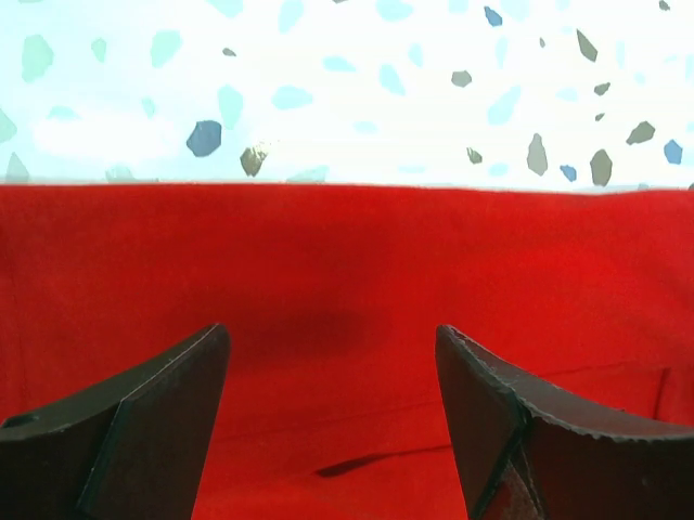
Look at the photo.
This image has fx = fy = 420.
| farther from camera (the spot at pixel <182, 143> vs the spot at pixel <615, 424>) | the spot at pixel <182, 143> |
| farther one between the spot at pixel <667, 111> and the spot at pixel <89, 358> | the spot at pixel <667, 111> |
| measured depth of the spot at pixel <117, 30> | 0.154m |
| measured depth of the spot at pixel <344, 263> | 0.185m |
